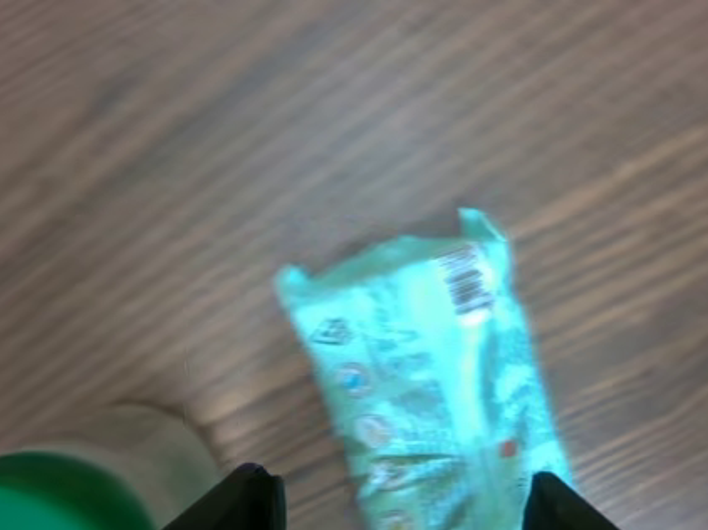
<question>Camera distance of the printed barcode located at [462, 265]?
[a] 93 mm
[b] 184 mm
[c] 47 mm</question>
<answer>b</answer>
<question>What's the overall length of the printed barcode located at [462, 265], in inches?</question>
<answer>0.9 in</answer>
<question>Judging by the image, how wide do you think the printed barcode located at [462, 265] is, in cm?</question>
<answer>1.5 cm</answer>
